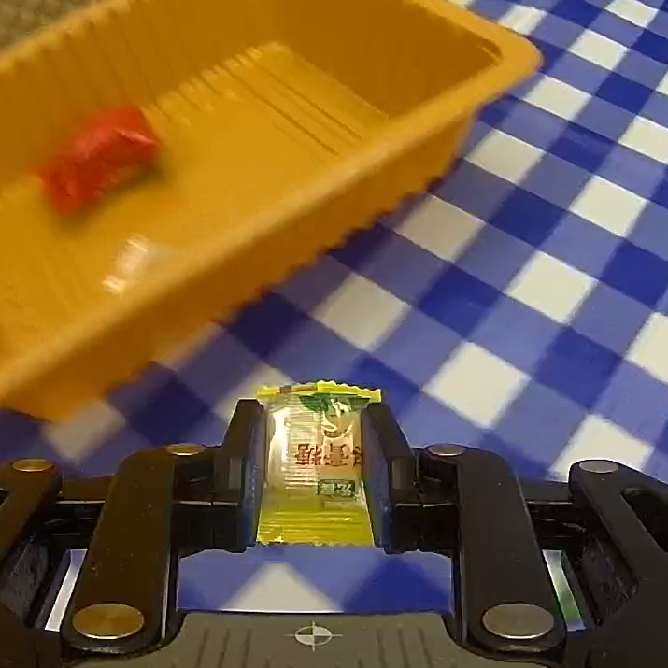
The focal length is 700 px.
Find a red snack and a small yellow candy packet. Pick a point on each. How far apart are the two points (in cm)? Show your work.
Red snack: pixel (114, 148), depth ~ 32.9 cm
Small yellow candy packet: pixel (311, 485), depth ~ 12.7 cm
Offset across the image ~ 13.4 cm
Depth offset = 32.9 - 12.7 = 20.2 cm
Straight-line distance = sqrt(offset across the image**2 + depth offset**2) = sqrt(13.4**2 + 20.2**2) = 24.2 cm
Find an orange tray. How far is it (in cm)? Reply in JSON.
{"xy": [305, 88], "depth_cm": 37.7}
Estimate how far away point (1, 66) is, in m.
0.34
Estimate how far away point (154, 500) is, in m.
0.08
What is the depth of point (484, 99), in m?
0.26
